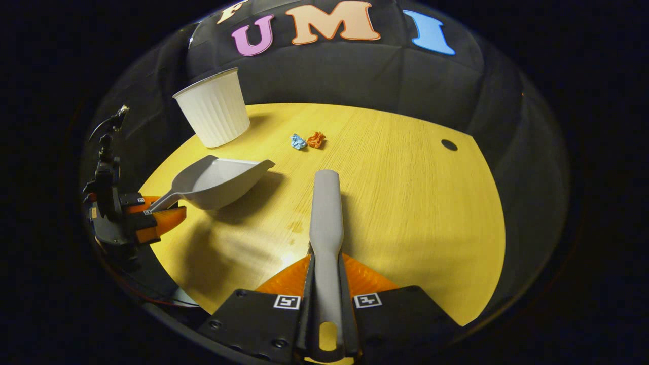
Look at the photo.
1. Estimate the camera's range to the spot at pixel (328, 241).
Around 13.6 centimetres
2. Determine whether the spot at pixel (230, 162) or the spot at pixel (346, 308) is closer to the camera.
The spot at pixel (346, 308)
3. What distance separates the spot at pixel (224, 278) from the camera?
Around 18.4 centimetres
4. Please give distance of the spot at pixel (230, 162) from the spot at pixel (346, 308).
Around 36.8 centimetres
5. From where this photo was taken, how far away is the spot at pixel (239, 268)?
Around 19.8 centimetres
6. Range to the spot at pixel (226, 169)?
Around 31.5 centimetres
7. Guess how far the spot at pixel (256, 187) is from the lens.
Around 31.2 centimetres
